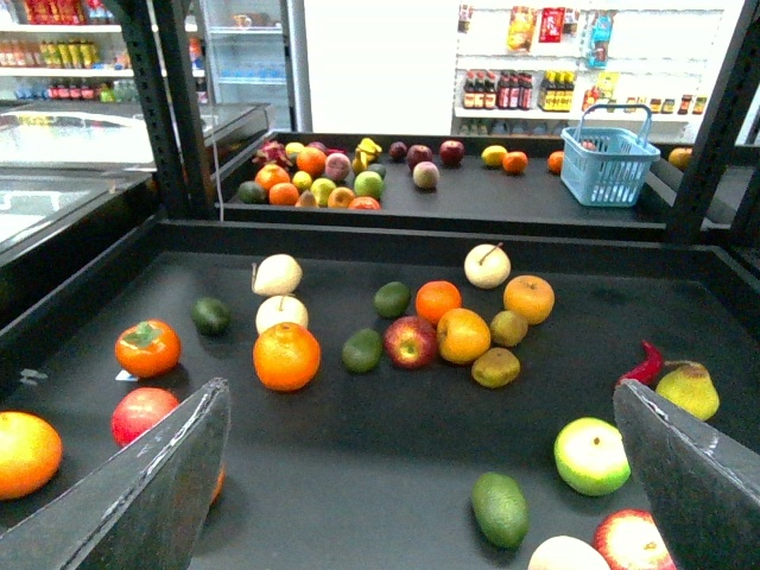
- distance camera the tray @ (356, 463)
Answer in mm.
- 583 mm
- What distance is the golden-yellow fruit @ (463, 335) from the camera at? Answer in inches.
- 28.1 in
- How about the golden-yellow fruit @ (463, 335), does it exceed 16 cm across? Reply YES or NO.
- NO
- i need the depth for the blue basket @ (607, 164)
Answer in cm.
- 122.9 cm
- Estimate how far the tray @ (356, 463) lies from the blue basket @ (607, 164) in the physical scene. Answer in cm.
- 104.9 cm
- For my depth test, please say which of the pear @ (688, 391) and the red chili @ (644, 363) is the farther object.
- The red chili
